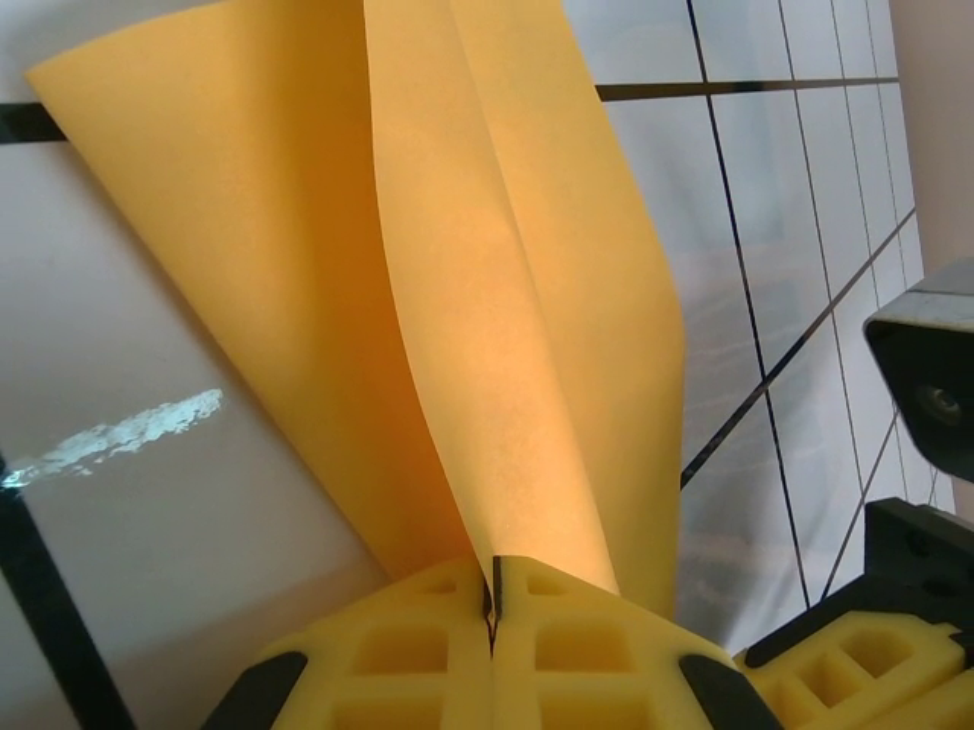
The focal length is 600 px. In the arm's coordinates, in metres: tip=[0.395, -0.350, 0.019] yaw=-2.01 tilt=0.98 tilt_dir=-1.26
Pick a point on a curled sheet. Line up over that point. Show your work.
Curled sheet: at (384, 193)
Where the gripper would land: (455, 579)
Gap right in the image ~ -0.021 m
Gap up in the image ~ 0.057 m
Image right, in the arm's axes = (cos(yaw), sin(yaw)) = (cos(-2.01), sin(-2.01)) = (-0.425, -0.905)
Image up, in the arm's axes = (-sin(yaw), cos(yaw)) = (0.905, -0.425)
Move = gap right * image right + gap up * image up = -0.021 * (-0.425, -0.905) + 0.057 * (0.905, -0.425) = (0.061, -0.005) m
Target = tip + move = (0.395, -0.350) + (0.061, -0.005) = (0.456, -0.355) m
Distance to move = sqrt(0.061**2 + (-0.005)**2) = 0.061 m
Lined up before moving (within 0.02 m)? 0.061 >= 0.02, so no
